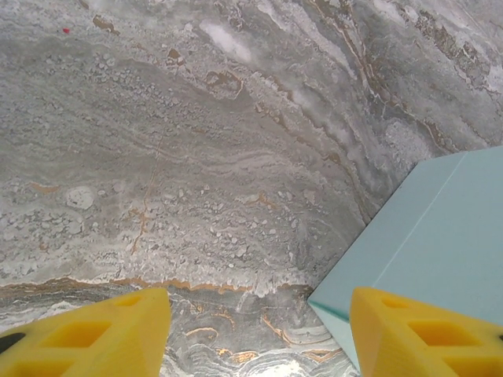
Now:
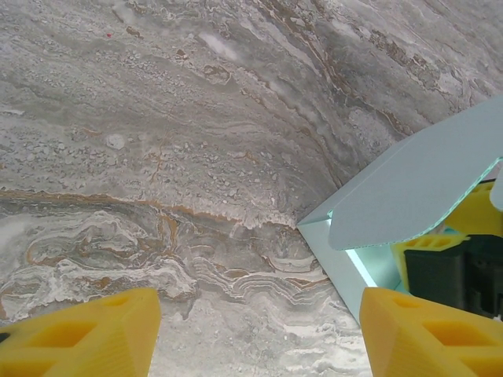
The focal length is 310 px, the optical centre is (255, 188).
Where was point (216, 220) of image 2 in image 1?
[219, 292]
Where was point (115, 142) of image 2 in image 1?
[80, 199]
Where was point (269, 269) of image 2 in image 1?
[283, 344]
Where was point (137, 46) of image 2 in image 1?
[109, 47]
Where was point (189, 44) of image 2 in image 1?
[186, 40]
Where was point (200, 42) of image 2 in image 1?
[202, 37]
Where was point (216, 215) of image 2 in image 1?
[220, 285]
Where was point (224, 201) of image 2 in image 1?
[230, 265]
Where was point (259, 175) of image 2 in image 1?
[275, 224]
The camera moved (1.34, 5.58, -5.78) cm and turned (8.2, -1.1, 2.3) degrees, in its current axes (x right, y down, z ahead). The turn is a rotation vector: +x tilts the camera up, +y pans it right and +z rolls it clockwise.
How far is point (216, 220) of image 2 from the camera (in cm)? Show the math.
In image 1: (219, 292)
Lens distortion: small
Without the rotation = (219, 292) rotated by (-8.2, 1.1, -2.3) degrees = (228, 345)
Disparity in y = 345 - 220 = 125 px
Pixels from centre = 345 - 188 = 157 px
Depth = (focal length * move down - pixels from centre * move ahead) / disparity = (310 * 5.58 - 157 * (-5.78)) / 125 = (1729.8 - (-907.46)) / 125 = 2637.26 / 125 = 21.1 cm
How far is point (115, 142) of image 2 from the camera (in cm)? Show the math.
In image 1: (80, 199)
Lens distortion: small
Without the rotation = (80, 199) rotated by (-8.2, 1.1, -2.3) degrees = (86, 251)
Disparity in y = 251 - 142 = 109 px
Pixels from centre = 251 - 188 = 63 px
Depth = (focal length * move down - pixels from centre * move ahead) / disparity = (310 * 5.58 - 63 * (-5.78)) / 109 = (1729.8 - (-364.14)) / 109 = 2093.94 / 109 = 19.2 cm
